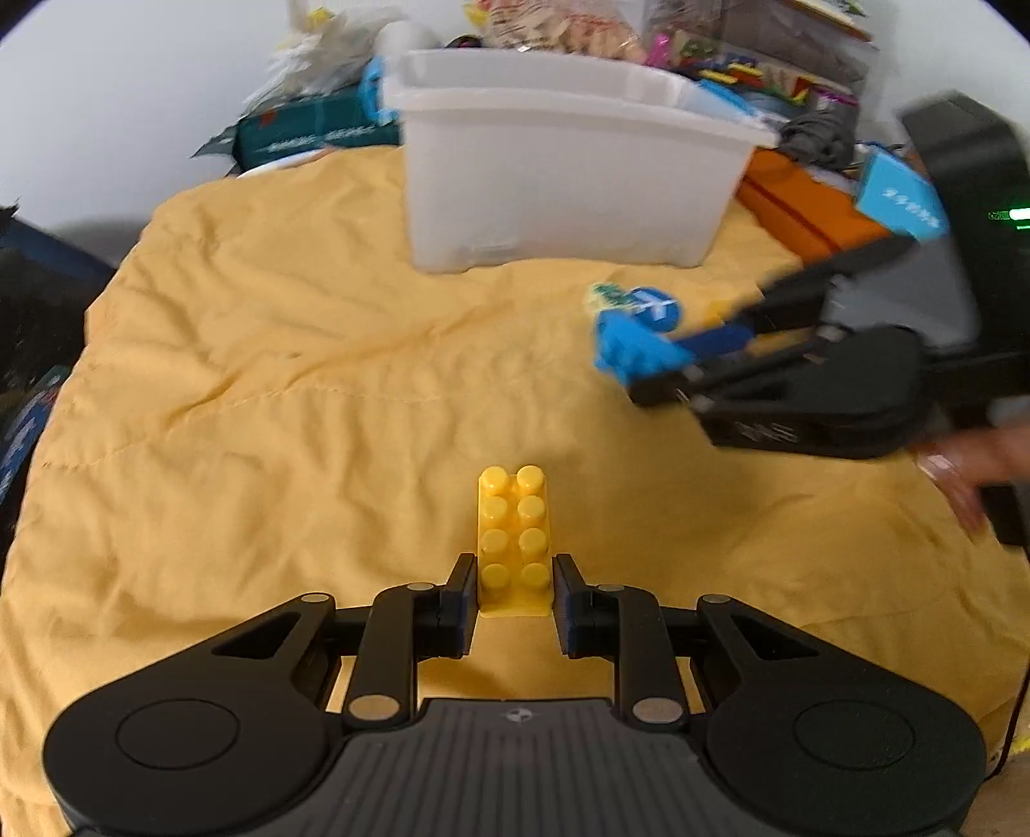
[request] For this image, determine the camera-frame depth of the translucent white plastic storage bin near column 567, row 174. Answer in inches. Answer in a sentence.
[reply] From the lens, the translucent white plastic storage bin near column 567, row 174 is about 10.3 in away.
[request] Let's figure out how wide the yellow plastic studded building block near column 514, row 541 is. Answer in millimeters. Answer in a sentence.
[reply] A gripper closing on the yellow plastic studded building block near column 514, row 541 needs an opening of about 22 mm.
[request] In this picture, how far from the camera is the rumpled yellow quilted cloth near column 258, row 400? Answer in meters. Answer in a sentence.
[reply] Along the camera's viewing axis, the rumpled yellow quilted cloth near column 258, row 400 is 0.218 m out.
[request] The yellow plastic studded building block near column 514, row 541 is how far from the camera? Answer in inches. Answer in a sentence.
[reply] The yellow plastic studded building block near column 514, row 541 appears at a camera distance of 5.8 in.
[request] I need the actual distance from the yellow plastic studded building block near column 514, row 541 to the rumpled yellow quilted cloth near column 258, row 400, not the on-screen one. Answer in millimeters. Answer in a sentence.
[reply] The distance of the yellow plastic studded building block near column 514, row 541 from the rumpled yellow quilted cloth near column 258, row 400 is about 157 mm.
